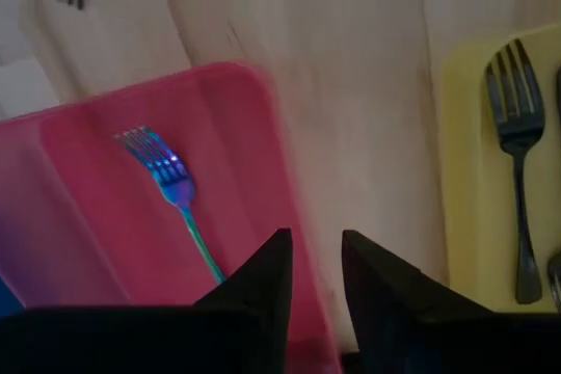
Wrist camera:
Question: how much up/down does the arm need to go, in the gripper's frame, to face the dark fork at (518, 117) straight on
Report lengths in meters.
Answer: up by 0.03

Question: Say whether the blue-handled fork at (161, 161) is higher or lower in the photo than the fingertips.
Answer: higher

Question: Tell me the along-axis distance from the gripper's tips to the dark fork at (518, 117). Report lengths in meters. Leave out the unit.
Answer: 0.11

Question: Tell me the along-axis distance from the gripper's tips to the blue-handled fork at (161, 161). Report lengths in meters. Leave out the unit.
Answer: 0.12

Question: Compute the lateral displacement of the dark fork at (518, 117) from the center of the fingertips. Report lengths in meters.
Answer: right by 0.13

